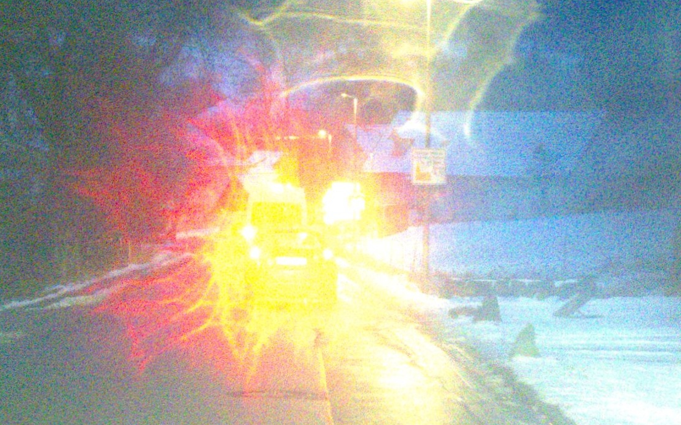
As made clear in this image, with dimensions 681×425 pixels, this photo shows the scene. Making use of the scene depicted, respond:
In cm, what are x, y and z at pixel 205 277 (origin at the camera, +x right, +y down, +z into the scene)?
(-236, 113, 3695)

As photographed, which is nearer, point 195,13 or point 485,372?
point 485,372

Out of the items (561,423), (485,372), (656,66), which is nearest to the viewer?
(656,66)

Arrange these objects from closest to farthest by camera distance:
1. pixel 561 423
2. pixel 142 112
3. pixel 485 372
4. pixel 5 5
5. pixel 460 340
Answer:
pixel 561 423 < pixel 485 372 < pixel 460 340 < pixel 5 5 < pixel 142 112

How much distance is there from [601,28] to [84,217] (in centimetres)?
5775

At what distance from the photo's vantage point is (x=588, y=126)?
11.7 m

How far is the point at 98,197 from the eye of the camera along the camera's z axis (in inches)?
2702

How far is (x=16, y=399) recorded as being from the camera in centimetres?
1909

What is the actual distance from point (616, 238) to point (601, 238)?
0.26ft

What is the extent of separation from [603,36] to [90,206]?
5772 centimetres

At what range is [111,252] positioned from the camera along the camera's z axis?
7944 cm

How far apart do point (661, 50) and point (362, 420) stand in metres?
6.39

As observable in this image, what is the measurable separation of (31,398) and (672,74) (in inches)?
371

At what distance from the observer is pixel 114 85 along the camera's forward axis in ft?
220

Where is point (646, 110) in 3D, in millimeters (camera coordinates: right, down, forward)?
(1650, -545, 11402)

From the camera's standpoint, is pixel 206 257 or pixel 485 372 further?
pixel 206 257

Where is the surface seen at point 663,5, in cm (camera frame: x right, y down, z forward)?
(173, -110, 1133)

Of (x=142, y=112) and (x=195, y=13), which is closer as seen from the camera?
(x=195, y=13)

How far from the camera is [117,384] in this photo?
2031 cm

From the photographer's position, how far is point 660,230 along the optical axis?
11322 millimetres

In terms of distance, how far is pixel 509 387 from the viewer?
19872 millimetres

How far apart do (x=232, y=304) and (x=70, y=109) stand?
3293 centimetres

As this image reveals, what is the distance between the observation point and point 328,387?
19849 millimetres
